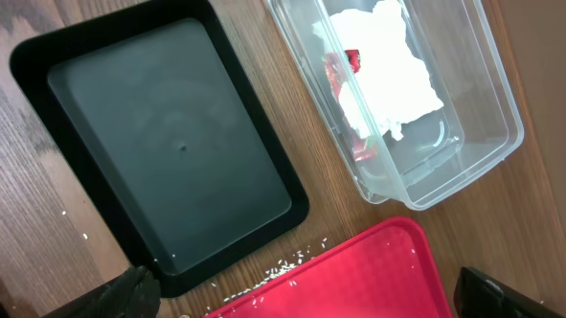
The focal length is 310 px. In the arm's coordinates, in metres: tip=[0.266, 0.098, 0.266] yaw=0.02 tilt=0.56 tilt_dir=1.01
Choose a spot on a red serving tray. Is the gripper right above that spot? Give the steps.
Red serving tray: at (365, 298)
Where the gripper would land: (228, 202)
Gap right in the image ≈ 0.180 m
Gap up in the image ≈ -0.134 m
Image right, in the arm's axes = (cos(yaw), sin(yaw)) = (cos(0.02), sin(0.02)) = (1.000, 0.020)
Image up, in the arm's axes = (-sin(yaw), cos(yaw)) = (-0.020, 1.000)
Move = gap right * image right + gap up * image up = 0.180 * (1.000, 0.020) + (-0.134) * (-0.020, 1.000) = (0.183, -0.130) m
New position = tip + move = (0.266, 0.098) + (0.183, -0.130) = (0.449, -0.032) m
Distance to move = sqrt(0.183^2 + (-0.130)^2) = 0.224 m
Lined up (within 0.02 m)? 0.224 >= 0.02, so no
